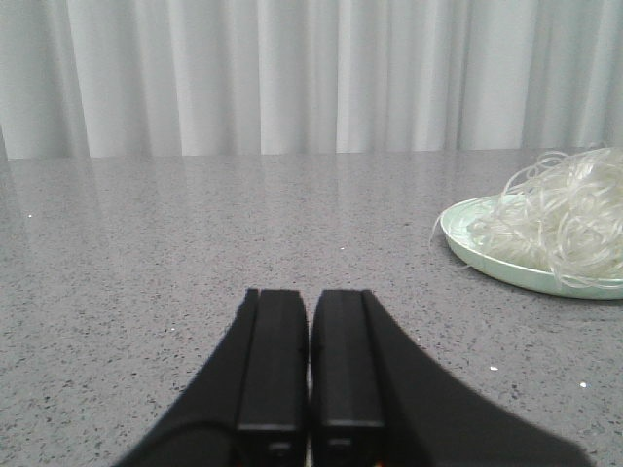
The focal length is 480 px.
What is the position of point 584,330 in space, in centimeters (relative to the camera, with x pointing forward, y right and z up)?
(29.6, 16.7, -7.3)

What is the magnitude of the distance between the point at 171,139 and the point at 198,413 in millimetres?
792

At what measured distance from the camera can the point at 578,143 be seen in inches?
31.59

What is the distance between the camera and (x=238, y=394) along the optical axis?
75mm

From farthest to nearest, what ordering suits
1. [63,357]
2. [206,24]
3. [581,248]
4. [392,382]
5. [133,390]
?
1. [206,24]
2. [581,248]
3. [63,357]
4. [133,390]
5. [392,382]

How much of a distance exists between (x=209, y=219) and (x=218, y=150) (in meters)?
0.34

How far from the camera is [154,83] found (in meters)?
0.79

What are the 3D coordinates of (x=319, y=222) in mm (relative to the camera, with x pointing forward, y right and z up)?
(489, 8, -11)

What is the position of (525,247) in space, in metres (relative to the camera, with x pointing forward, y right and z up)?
(0.335, 0.149, -0.025)

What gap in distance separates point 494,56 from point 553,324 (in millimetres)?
574

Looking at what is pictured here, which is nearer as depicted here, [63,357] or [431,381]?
[431,381]

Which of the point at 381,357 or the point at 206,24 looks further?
the point at 206,24

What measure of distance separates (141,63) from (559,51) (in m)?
0.67

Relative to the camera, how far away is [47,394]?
0.25 m

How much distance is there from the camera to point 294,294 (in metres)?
0.11

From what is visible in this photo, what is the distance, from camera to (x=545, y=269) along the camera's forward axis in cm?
32.7

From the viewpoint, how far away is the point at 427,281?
1.181 ft

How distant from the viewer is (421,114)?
2.585 feet

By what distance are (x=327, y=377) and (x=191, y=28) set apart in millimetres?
759

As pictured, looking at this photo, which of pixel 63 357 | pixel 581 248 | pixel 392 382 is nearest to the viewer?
pixel 392 382

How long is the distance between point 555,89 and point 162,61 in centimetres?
64.1

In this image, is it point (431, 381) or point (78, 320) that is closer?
point (431, 381)

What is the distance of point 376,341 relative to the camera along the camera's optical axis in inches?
3.53
